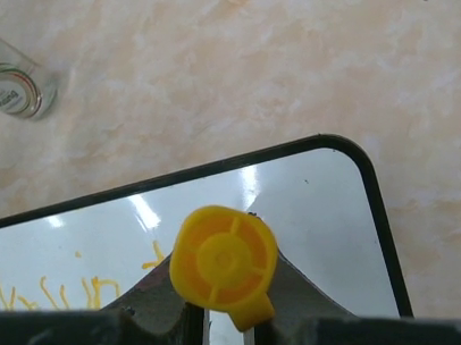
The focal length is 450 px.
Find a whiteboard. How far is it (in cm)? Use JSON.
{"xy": [73, 258], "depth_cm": 24.6}
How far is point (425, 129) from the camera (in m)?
0.320
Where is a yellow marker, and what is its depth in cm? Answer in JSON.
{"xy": [224, 260], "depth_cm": 7.7}
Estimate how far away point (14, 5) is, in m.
0.628
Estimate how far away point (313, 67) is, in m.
0.378
